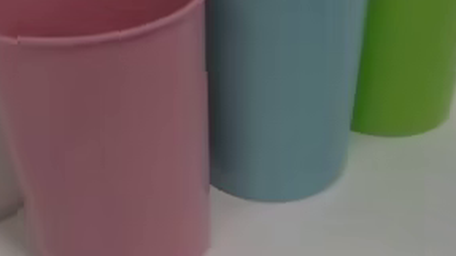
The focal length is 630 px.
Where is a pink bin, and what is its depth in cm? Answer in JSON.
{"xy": [107, 118], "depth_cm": 39.4}
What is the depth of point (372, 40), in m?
0.588
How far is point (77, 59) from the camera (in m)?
0.364
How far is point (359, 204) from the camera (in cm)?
56.9
